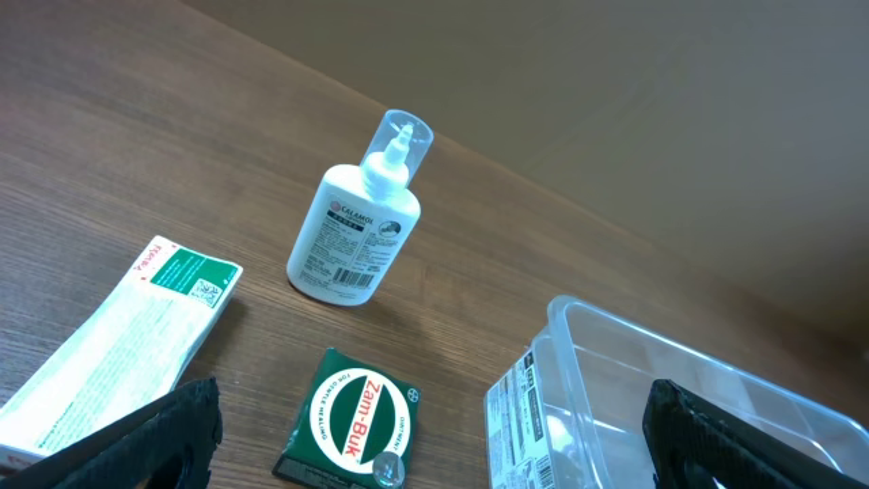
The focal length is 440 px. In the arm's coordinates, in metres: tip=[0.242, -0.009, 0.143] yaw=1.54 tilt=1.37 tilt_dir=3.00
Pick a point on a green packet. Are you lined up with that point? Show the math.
Green packet: pixel (357, 413)
Where the gripper would land if lowered straight down: below the picture
Offset right in the picture: about 0.024 m
Offset up in the picture: about 0.072 m
Picture right, in the arm's axes = (cos(yaw), sin(yaw)) = (cos(1.54), sin(1.54)) = (0.031, 1.000)
Picture up, in the arm's axes = (-sin(yaw), cos(yaw)) = (-1.000, 0.031)
Move = offset right * picture right + offset up * picture up = 0.024 * (0.031, 1.000) + 0.072 * (-1.000, 0.031) = (-0.071, 0.026) m
Target = tip + move = (0.242, -0.009) + (-0.071, 0.026) = (0.171, 0.017) m
Distance to move = sqrt((-0.071)^2 + 0.026^2) = 0.076 m
Lined up (within 0.02 m)? 0.076 >= 0.02, so no
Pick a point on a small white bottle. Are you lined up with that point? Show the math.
Small white bottle: pixel (363, 215)
Where the gripper would land if lowered straight down: below the picture
Offset right in the picture: about -0.008 m
Offset up in the picture: about 0.160 m
Picture right, in the arm's axes = (cos(yaw), sin(yaw)) = (cos(1.54), sin(1.54)) = (0.031, 1.000)
Picture up, in the arm's axes = (-sin(yaw), cos(yaw)) = (-1.000, 0.031)
Move = offset right * picture right + offset up * picture up = -0.008 * (0.031, 1.000) + 0.160 * (-1.000, 0.031) = (-0.160, -0.003) m
Target = tip + move = (0.242, -0.009) + (-0.160, -0.003) = (0.082, -0.012) m
Distance to move = sqrt((-0.160)^2 + (-0.003)^2) = 0.160 m
Lined up (within 0.02 m)? 0.160 >= 0.02, so no
